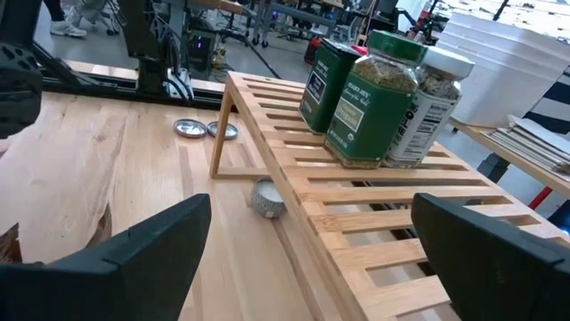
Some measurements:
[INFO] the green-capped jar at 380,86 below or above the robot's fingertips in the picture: above
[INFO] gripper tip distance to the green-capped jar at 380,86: 14.2 cm
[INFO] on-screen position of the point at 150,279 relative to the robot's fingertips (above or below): below
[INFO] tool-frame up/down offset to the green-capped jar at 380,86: 3.2 cm up
